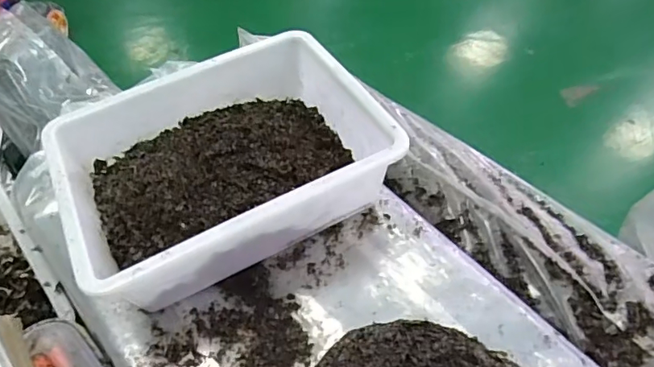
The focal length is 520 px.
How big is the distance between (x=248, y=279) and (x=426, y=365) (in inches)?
8.78

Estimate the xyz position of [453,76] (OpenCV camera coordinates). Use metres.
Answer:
(0.576, -0.485, 2.365)

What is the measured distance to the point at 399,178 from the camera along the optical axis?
0.719 m

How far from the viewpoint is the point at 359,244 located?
609 mm

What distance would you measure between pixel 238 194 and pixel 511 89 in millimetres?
1941

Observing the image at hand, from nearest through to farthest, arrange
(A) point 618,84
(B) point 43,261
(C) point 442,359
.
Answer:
(C) point 442,359 → (B) point 43,261 → (A) point 618,84

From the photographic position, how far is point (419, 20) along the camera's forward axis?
271.9 centimetres

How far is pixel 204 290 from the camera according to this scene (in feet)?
1.936

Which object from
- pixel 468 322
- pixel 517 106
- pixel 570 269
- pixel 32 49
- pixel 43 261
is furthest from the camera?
pixel 517 106

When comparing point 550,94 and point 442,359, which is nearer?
point 442,359

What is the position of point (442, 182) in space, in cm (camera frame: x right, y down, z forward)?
(15.5, -0.2, 69.6)

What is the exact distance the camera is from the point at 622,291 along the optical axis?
0.581m

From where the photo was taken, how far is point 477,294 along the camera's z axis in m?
0.563

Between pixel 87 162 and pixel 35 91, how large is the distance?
0.334m

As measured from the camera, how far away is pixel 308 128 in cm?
70.0

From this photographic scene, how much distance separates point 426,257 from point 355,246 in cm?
8.2

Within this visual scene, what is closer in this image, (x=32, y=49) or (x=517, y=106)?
(x=32, y=49)

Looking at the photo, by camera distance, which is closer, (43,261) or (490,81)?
(43,261)

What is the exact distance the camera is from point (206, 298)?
583 millimetres

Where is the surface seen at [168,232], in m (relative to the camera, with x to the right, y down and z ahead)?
(-0.172, 0.054, 0.560)

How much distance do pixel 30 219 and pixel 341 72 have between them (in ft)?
1.509

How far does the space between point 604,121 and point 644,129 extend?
0.350 meters

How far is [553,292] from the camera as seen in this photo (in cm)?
58.9
